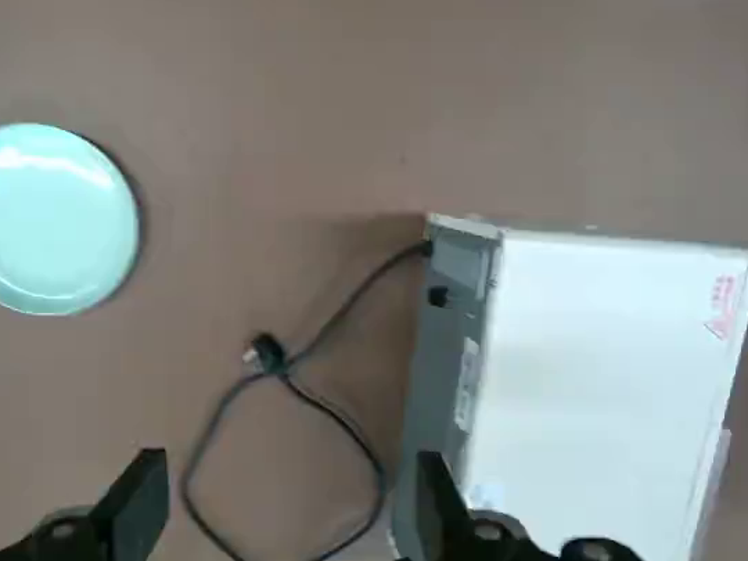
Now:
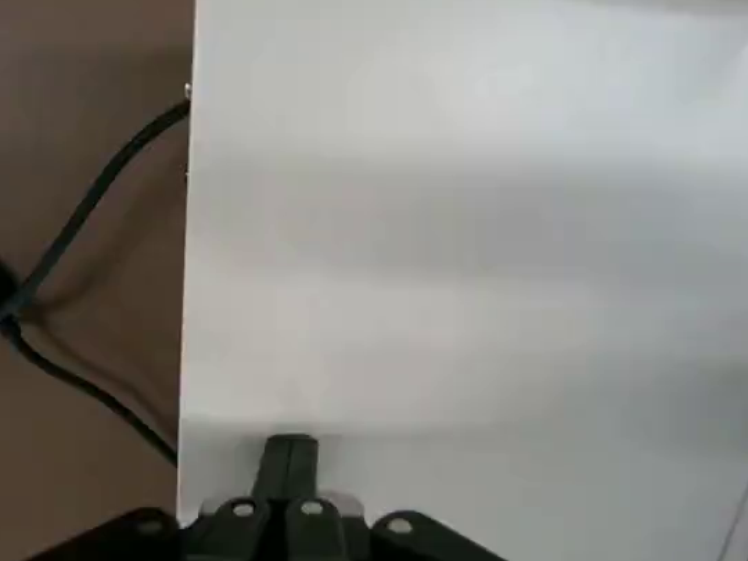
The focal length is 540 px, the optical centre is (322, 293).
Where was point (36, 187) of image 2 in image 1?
[298, 292]
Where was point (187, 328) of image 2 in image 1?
[487, 370]
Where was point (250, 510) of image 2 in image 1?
on the gripper
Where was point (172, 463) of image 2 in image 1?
[366, 458]
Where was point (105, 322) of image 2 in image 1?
[330, 370]
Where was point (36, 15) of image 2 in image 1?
[309, 199]
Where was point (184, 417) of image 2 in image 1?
[482, 405]
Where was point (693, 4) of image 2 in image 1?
[666, 250]
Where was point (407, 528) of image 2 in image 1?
on the gripper
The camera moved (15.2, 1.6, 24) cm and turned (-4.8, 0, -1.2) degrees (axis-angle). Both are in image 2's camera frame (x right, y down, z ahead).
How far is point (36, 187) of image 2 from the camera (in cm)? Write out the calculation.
Match in image 1: (298, 292)
Lens distortion: small
Corrected for the turn = (298, 292) rotated by (4.8, 0, 1.2) degrees = (298, 246)
Parallax in x = 298 - 36 = 262 px
Pixels from centre = 298 - 322 = -24 px
Depth = (focal length × move right - pixels from centre × move ahead) / parallax = (540 × 15.2 - (-24) × 24) / 262 = (8208 - (-576)) / 262 = 8784 / 262 = 33.5 cm
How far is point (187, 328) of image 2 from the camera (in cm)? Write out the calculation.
Match in image 1: (487, 370)
Lens distortion: small
Corrected for the turn = (487, 370) rotated by (4.8, 0, 1.2) degrees = (484, 328)
Parallax in x = 484 - 187 = 297 px
Pixels from centre = 484 - 322 = 162 px
Depth = (focal length × move right - pixels from centre × move ahead) / parallax = (540 × 15.2 - 162 × 24) / 297 = (8208 - 3888) / 297 = 4320 / 297 = 14.5 cm
